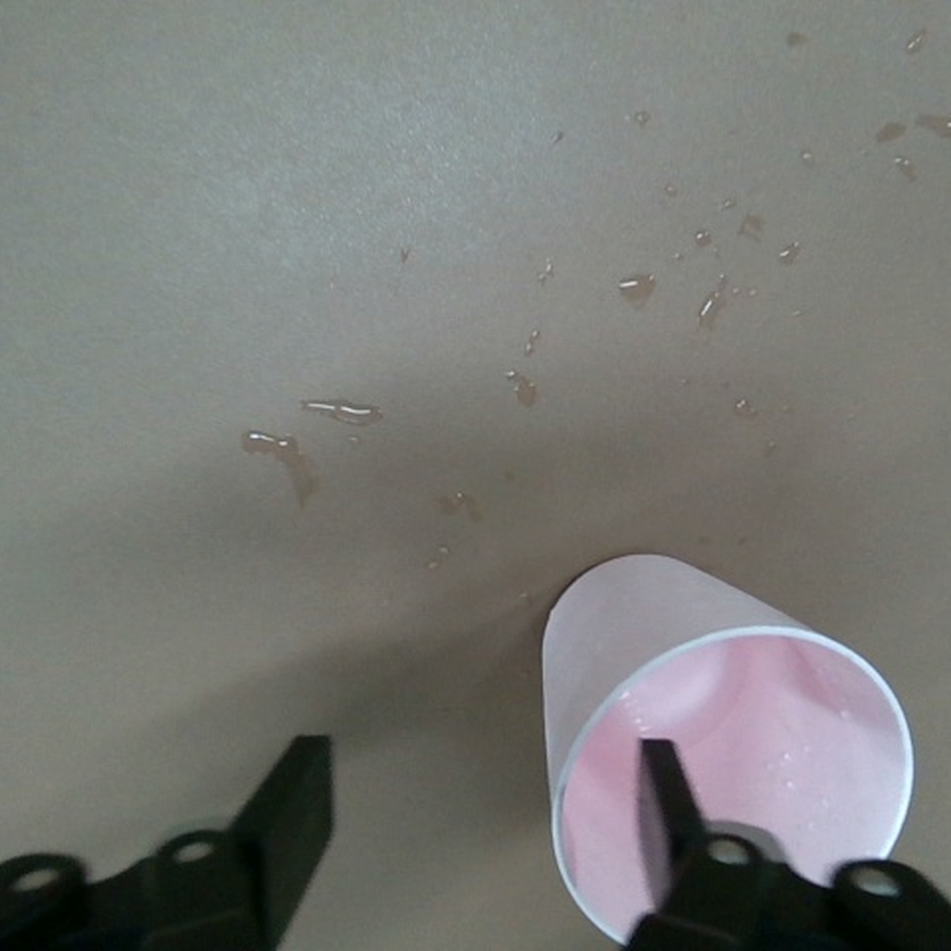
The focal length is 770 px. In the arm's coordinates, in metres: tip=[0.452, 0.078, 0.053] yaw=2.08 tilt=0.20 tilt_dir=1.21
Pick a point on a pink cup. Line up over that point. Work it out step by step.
Pink cup: pixel (789, 732)
Spot straight below the gripper: (469, 648)
Offset right in the picture: about 0.078 m
Offset up in the picture: about -0.008 m
Picture right, in the arm's axes = (cos(yaw), sin(yaw)) = (cos(2.08), sin(2.08)) = (-0.487, 0.873)
Picture up, in the arm's axes = (-sin(yaw), cos(yaw)) = (-0.873, -0.487)
Move = offset right * picture right + offset up * picture up = 0.078 * (-0.487, 0.873) + (-0.008) * (-0.873, -0.487) = (-0.031, 0.072) m
New position = tip + move = (0.452, 0.078) + (-0.031, 0.072) = (0.421, 0.150) m
Distance to move = sqrt((-0.031)^2 + 0.072^2) = 0.078 m
Already lined up (within 0.02 m)? 0.078 >= 0.02, so no
